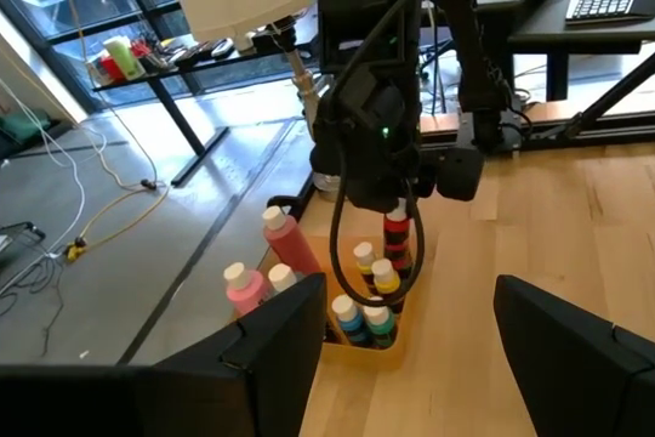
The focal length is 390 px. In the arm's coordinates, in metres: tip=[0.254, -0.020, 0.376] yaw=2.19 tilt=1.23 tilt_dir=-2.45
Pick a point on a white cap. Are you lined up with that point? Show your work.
White cap: pixel (282, 277)
Spot straight below the gripper: below the picture
Offset right in the picture ≈ -0.170 m
Offset up in the picture ≈ 0.238 m
Picture right, in the arm's axes = (cos(yaw), sin(yaw)) = (cos(2.19), sin(2.19)) = (-0.580, 0.814)
Picture up, in the arm's axes = (-sin(yaw), cos(yaw)) = (-0.814, -0.580)
Move = offset right × picture right + offset up × picture up = -0.170 × (-0.580, 0.814) + 0.238 × (-0.814, -0.580) = (-0.095, -0.276) m
New position = tip + move = (0.254, -0.020) + (-0.095, -0.276) = (0.159, -0.296) m
Distance to move = √((-0.095)² + (-0.276)²) = 0.292 m
Lined up (within 0.02 m)? 0.292 ≥ 0.02, so no
